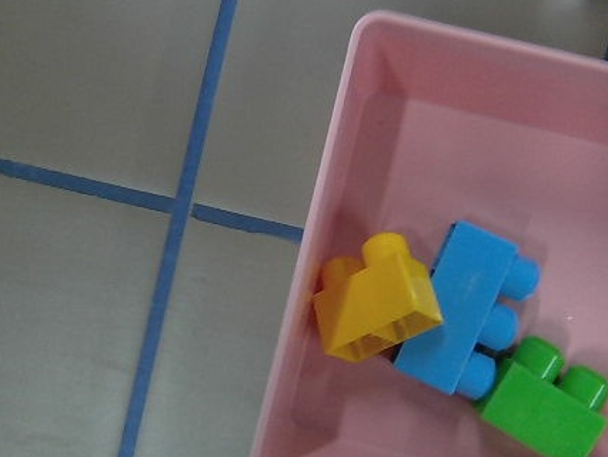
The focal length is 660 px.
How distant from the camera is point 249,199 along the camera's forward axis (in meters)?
0.42

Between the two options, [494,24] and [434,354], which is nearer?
[434,354]

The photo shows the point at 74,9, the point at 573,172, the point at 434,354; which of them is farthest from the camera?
the point at 74,9

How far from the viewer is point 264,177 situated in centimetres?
42.3

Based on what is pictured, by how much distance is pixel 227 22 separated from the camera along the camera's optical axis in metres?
0.43

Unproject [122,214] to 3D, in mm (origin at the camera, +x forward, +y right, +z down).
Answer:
(427, -116, -9)

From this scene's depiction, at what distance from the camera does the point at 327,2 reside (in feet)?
1.41

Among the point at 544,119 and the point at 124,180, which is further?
the point at 124,180

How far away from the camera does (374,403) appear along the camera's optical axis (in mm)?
409

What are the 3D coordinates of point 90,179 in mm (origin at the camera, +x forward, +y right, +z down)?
(430, -136, -32)

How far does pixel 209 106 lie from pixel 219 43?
0.04m

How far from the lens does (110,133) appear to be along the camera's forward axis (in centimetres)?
43.1

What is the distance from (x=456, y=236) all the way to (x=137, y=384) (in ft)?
0.71

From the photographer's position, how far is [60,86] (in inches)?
17.12

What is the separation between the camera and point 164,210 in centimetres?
42.5

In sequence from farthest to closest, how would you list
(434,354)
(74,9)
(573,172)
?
(74,9) → (573,172) → (434,354)

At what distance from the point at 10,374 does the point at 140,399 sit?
0.276 ft

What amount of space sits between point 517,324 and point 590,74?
14.5cm

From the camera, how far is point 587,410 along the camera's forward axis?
0.37m

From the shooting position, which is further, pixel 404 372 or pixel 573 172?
pixel 573 172

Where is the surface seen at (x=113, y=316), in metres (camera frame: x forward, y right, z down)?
(0.423, -0.120, 0.056)

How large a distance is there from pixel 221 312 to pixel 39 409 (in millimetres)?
130

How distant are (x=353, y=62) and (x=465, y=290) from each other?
0.477ft
